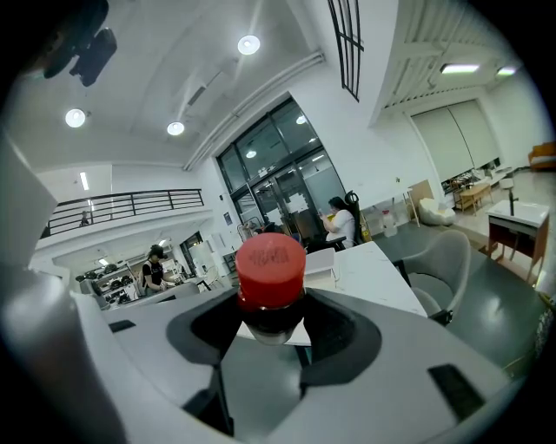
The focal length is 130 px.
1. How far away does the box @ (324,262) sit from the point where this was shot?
0.65 m
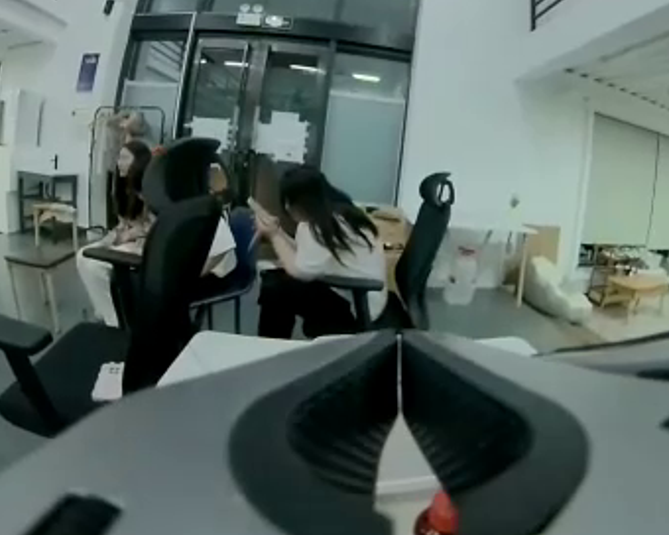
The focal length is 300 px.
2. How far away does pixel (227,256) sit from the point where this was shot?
1.50 m
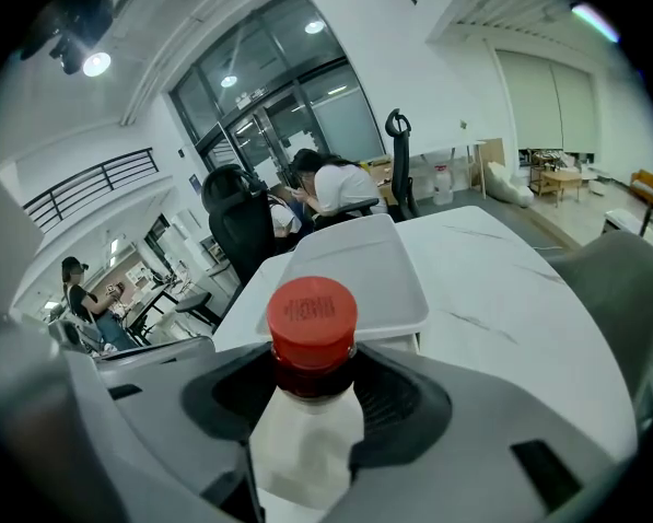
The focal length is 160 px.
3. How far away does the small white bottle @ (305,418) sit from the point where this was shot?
0.14 m
